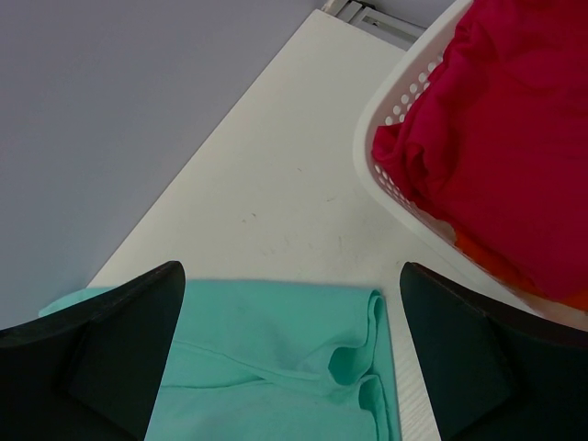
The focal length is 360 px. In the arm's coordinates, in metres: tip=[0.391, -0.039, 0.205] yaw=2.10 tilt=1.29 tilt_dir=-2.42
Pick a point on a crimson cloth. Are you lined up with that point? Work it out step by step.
Crimson cloth: at (487, 152)
Where the gripper would land if lowered vertically: (419, 312)
Error right in the picture ≈ 0.076 m
Error up in the picture ≈ 0.107 m
Picture right, in the arm's axes = (cos(yaw), sin(yaw)) = (cos(2.10), sin(2.10)) = (-0.505, 0.863)
Picture up, in the arm's axes = (-sin(yaw), cos(yaw)) = (-0.863, -0.505)
Move = error right × picture right + error up × picture up = 0.076 × (-0.505, 0.863) + 0.107 × (-0.863, -0.505) = (-0.131, 0.012) m
Goal = tip + move = (0.391, -0.039) + (-0.131, 0.012) = (0.260, -0.027) m
Distance to move = √((-0.131)² + 0.012²) = 0.132 m
Lined up (within 0.02 m)? 0.132 ≥ 0.02, so no
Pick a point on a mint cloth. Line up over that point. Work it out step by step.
Mint cloth: at (274, 360)
Where the gripper would land if lowered vertically: (419, 312)
Error right in the picture ≈ -0.148 m
Error up in the picture ≈ -0.039 m
Picture right, in the arm's axes = (cos(yaw), sin(yaw)) = (cos(2.10), sin(2.10)) = (-0.505, 0.863)
Picture up, in the arm's axes = (-sin(yaw), cos(yaw)) = (-0.863, -0.505)
Move = error right × picture right + error up × picture up = -0.148 × (-0.505, 0.863) + (-0.039) × (-0.863, -0.505) = (0.108, -0.108) m
Goal = tip + move = (0.391, -0.039) + (0.108, -0.108) = (0.499, -0.147) m
Distance to move = √(0.108² + (-0.108)²) = 0.153 m
Lined up before the move (within 0.02 m)? 0.153 ≥ 0.02, so no
